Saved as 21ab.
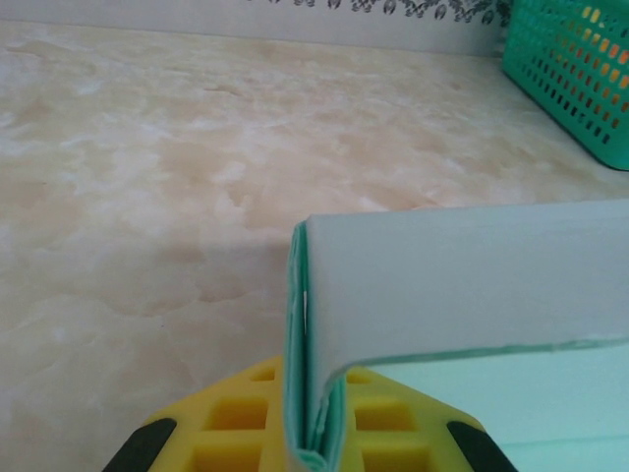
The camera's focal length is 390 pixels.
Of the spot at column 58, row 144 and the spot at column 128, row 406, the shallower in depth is the spot at column 128, row 406.
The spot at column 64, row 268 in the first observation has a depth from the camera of 0.171m.
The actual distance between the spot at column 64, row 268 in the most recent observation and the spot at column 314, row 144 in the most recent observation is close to 0.170m.
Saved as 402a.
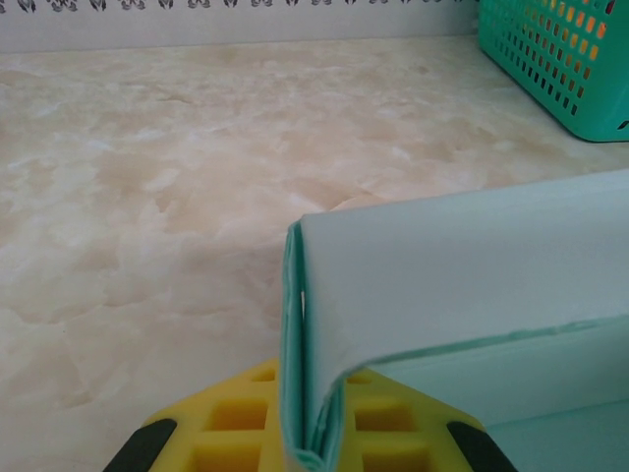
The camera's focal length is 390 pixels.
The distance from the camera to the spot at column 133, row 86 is 0.325m.
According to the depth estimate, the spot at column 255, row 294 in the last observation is 0.183m from the camera.
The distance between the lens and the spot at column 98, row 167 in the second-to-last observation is 0.220m.
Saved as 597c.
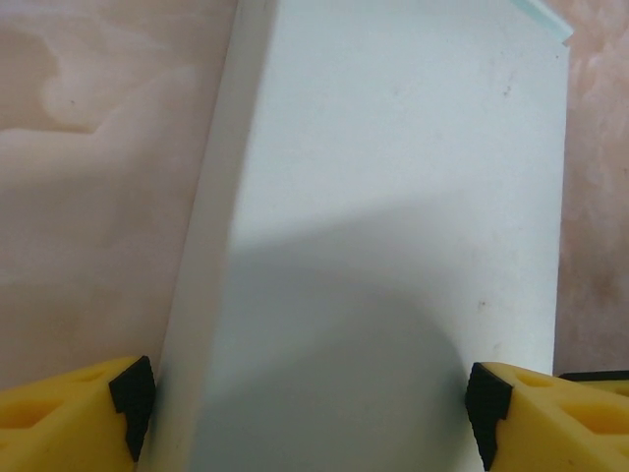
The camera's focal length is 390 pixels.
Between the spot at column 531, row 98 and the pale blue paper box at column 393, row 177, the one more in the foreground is the pale blue paper box at column 393, row 177.
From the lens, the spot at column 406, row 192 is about 0.093m away.
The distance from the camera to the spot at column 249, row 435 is 0.071m.
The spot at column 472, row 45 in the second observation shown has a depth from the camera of 0.409m.
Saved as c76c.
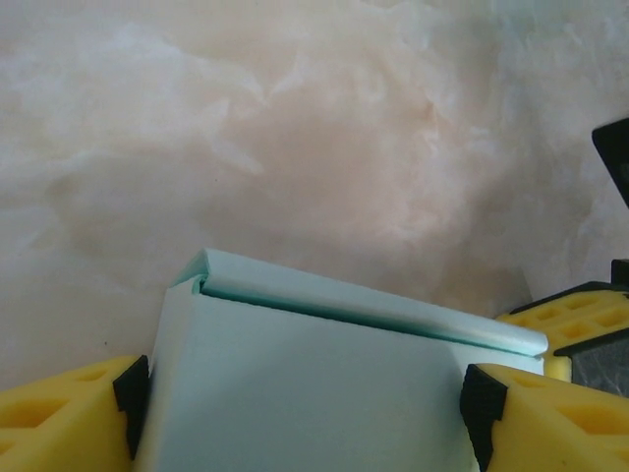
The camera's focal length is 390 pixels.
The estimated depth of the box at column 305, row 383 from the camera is 0.074m.
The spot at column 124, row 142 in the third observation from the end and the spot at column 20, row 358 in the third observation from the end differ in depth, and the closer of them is the spot at column 20, row 358 in the third observation from the end.
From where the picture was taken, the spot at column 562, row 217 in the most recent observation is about 0.198m away.
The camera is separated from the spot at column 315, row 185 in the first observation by 0.238m.
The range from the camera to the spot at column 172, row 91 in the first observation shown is 0.290m.
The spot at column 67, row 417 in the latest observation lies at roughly 0.063m from the camera.
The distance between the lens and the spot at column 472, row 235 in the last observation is 0.164m.
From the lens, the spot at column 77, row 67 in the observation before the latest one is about 0.094m away.
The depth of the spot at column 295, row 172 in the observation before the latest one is 0.081m.
